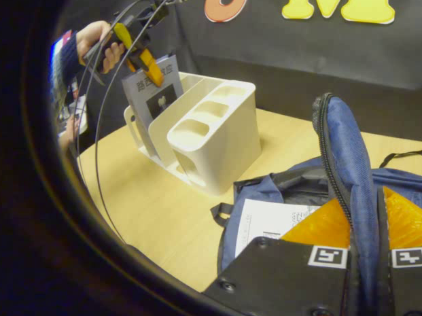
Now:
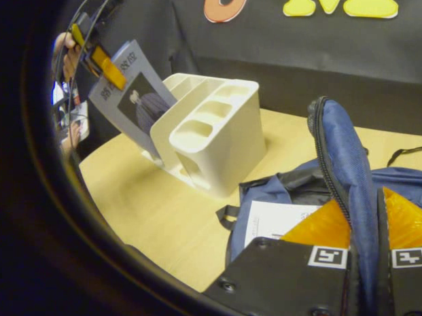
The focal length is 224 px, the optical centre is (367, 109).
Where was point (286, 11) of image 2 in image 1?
[285, 13]
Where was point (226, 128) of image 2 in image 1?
[223, 128]
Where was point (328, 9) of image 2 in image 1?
[326, 13]
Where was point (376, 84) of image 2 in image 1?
[370, 88]
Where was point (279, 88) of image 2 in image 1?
[275, 90]
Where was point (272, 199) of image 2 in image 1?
[265, 198]
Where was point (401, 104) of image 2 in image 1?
[395, 109]
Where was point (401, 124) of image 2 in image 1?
[394, 129]
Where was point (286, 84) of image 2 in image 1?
[282, 86]
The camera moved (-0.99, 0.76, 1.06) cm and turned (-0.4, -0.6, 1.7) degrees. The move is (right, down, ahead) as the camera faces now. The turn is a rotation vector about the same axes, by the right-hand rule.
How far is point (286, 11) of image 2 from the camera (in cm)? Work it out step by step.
Same point in image 1: (285, 13)
Lens distortion: too large to triangulate
Depth by eye ≈ 59.2 cm
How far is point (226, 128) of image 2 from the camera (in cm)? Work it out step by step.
Same point in image 1: (223, 128)
Lens distortion: too large to triangulate
Depth by eye ≈ 33.3 cm
